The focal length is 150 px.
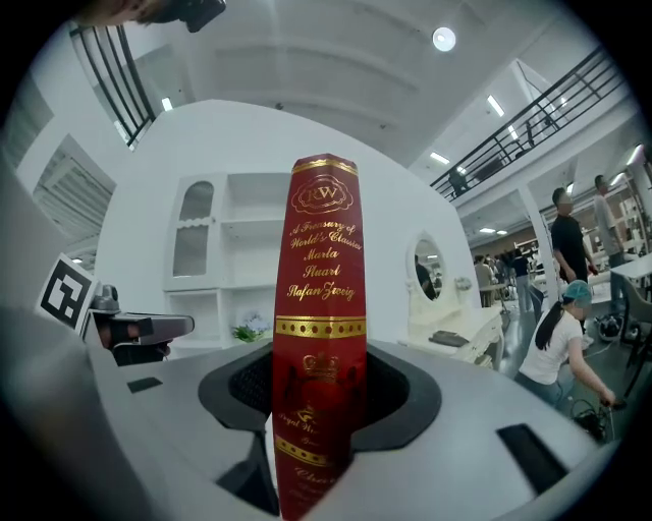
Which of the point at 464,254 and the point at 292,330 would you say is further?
the point at 464,254

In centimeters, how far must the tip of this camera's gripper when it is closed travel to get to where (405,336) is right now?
119.9

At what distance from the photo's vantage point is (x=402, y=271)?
1144mm

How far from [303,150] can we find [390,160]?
1033 mm

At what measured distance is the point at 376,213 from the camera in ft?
3.97

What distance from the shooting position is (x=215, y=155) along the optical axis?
933 mm

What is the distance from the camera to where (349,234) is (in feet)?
0.29

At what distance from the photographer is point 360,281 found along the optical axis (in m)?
0.09

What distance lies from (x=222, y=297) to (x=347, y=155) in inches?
60.54

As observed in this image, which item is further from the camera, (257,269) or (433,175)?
(433,175)

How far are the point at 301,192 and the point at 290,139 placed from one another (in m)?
1.53

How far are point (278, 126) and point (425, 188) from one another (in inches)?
69.37

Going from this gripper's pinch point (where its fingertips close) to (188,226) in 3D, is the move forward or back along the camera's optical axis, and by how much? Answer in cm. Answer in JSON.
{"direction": "forward", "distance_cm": 49.3}

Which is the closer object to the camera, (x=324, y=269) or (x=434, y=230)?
(x=324, y=269)

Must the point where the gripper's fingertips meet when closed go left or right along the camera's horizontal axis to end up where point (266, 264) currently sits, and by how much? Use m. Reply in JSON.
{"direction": "left", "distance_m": 0.346}

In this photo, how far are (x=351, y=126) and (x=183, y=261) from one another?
13.880 feet

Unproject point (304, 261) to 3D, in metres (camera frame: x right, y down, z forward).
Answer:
(-0.011, 0.001, 0.080)

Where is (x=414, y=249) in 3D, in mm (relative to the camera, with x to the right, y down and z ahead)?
(743, -82, 1181)

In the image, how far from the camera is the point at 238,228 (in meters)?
0.74

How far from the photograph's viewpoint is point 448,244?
4.651 ft

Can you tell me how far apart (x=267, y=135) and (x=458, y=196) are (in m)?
4.35

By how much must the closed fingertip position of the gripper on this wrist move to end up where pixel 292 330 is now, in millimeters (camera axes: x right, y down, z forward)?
(-10, -16, -32)

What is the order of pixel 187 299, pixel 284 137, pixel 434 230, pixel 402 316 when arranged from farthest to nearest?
pixel 434 230
pixel 284 137
pixel 402 316
pixel 187 299

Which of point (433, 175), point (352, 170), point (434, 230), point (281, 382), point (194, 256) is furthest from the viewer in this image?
point (433, 175)

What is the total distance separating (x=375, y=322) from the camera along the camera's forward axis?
968 millimetres

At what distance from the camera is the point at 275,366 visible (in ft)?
0.24

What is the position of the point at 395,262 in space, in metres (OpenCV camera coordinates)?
(0.555, 0.019, 1.147)
